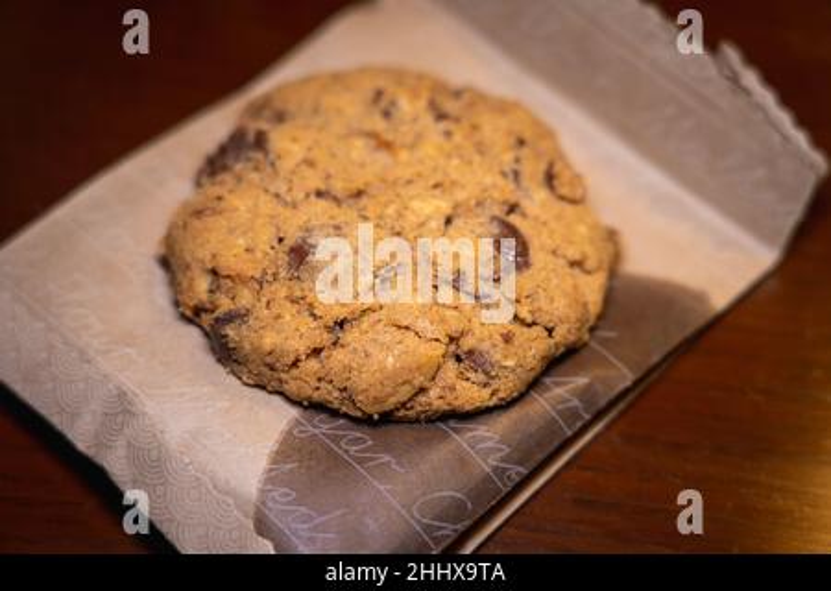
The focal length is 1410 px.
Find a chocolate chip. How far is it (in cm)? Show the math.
Location: (233, 152)
Edges: (196, 176), (264, 132)
Size in pixels = sqrt((264 - 196)**2 + (176 - 132)**2) = 81 px
True size ~ 1.6 cm
Distance = focal length * true size / size in pixels = 1410 * 1.6 / 81 = 27.9 cm
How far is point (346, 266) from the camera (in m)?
0.253
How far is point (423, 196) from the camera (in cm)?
26.3
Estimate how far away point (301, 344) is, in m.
0.248
